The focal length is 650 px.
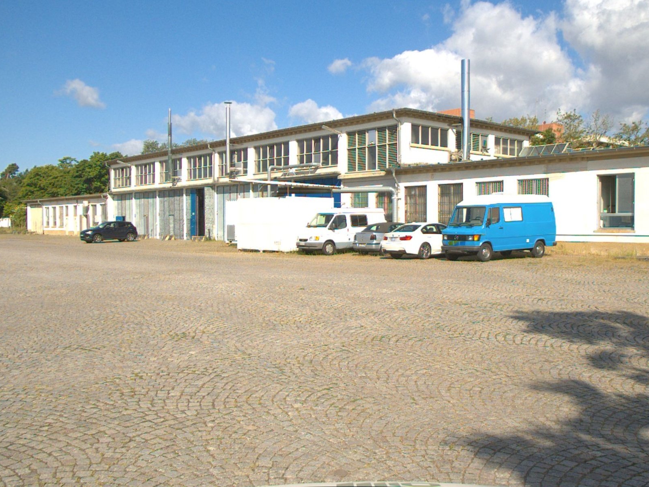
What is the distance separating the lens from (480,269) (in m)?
19.9

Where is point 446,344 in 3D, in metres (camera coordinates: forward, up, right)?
(8.63, -1.28, 1.62)

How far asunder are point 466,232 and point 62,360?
18.7 metres

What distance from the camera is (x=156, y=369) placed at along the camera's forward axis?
7.02 meters

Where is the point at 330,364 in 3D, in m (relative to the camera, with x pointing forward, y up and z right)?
(7.46, -1.31, 0.07)

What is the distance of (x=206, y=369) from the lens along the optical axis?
704 cm

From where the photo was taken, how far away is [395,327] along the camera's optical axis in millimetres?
9815

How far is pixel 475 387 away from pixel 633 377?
69.9 inches

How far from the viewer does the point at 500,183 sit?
102 feet

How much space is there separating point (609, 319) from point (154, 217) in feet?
176

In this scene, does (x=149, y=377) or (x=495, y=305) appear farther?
(x=495, y=305)

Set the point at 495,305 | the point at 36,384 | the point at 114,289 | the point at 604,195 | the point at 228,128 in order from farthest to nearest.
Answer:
the point at 228,128 → the point at 604,195 → the point at 114,289 → the point at 495,305 → the point at 36,384

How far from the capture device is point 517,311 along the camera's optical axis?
1163 cm

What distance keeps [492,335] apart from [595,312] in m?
3.26

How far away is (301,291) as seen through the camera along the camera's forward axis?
13.9 meters

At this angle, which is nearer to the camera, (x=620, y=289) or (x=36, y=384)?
(x=36, y=384)

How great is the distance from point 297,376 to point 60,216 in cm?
7774

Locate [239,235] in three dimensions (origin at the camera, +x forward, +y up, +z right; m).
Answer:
(35.52, 0.39, -4.56)

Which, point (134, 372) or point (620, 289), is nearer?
point (134, 372)

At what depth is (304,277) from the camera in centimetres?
1740

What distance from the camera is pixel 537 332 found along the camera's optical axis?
9.42m

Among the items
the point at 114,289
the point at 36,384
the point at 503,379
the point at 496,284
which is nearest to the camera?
the point at 36,384

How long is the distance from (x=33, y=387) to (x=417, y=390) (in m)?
3.60
